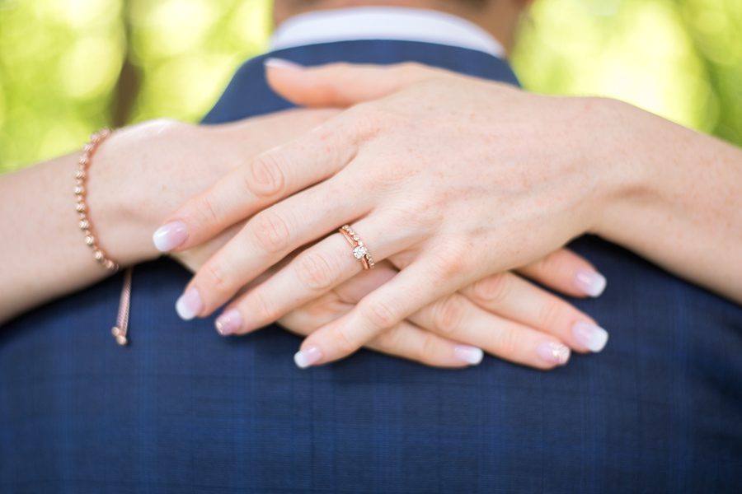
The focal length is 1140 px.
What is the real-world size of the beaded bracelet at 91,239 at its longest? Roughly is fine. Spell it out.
Ten centimetres

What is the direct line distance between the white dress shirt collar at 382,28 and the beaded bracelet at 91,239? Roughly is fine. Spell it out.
Nineteen centimetres

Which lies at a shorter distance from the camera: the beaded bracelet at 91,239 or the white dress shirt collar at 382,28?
The beaded bracelet

